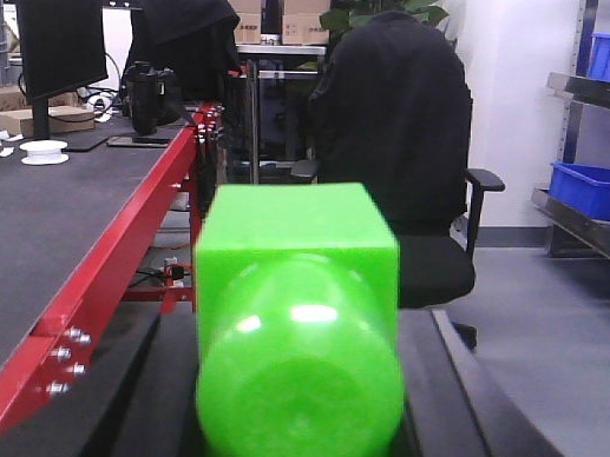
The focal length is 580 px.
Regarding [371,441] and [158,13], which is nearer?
[371,441]

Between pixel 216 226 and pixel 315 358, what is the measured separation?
0.095 ft

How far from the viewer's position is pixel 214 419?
78 millimetres

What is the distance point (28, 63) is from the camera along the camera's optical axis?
1.498 metres

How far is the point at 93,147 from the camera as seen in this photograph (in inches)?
59.68

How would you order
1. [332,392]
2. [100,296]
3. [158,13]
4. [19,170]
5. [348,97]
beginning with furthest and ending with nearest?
1. [158,13]
2. [348,97]
3. [19,170]
4. [100,296]
5. [332,392]

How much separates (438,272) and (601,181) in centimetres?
163.9

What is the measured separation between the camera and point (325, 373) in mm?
75

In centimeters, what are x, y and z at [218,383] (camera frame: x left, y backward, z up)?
(1.1, -7.7, -2.0)

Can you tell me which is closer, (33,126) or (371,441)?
(371,441)

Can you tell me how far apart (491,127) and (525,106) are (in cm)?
22.3

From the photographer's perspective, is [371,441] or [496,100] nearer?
[371,441]

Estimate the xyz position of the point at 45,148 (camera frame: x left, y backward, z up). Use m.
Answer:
(0.619, -1.366, 0.190)

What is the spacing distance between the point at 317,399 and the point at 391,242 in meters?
0.027

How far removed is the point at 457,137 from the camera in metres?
2.108

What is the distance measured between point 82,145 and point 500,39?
2643 mm

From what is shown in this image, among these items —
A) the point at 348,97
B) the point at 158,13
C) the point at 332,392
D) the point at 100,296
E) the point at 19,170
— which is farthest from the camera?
the point at 158,13

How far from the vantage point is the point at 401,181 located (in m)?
2.100

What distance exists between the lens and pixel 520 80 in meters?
3.396

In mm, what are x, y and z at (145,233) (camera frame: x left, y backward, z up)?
(298, -1084, -10)

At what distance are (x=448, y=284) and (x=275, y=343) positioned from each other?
197.3 centimetres

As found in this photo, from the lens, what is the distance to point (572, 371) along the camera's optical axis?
2536 mm

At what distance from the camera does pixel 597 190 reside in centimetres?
296.1
